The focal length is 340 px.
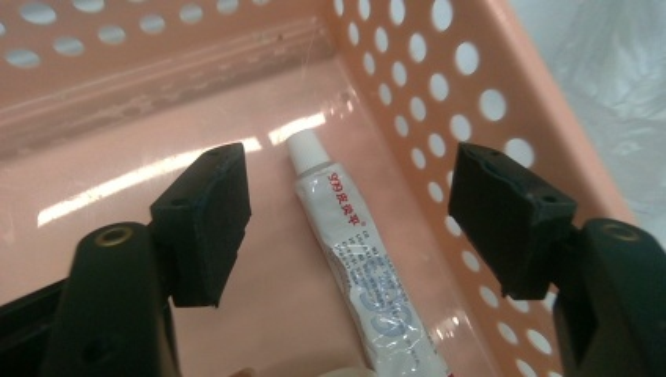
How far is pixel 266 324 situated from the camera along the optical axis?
136 millimetres

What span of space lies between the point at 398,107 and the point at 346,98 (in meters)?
0.032

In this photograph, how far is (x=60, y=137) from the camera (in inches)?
5.37

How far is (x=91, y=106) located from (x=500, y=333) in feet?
0.621

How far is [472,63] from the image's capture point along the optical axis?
95 mm

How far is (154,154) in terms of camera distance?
0.464 feet

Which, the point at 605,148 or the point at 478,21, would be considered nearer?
the point at 478,21

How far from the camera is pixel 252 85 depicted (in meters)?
0.154

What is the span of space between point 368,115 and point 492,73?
73mm

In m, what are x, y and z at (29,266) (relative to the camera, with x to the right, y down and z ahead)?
(-0.113, 0.029, 0.126)

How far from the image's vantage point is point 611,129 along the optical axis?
181 mm

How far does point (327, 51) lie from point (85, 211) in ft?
0.406

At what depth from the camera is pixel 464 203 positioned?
0.301 ft

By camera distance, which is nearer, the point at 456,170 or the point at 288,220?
the point at 456,170

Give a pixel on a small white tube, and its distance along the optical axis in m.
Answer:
(357, 266), 0.129 m

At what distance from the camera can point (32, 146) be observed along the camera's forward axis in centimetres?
13.4

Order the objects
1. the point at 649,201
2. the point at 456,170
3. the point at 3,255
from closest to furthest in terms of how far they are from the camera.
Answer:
the point at 456,170 → the point at 3,255 → the point at 649,201

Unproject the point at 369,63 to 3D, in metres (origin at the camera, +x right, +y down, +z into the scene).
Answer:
(0.015, -0.052, 0.142)
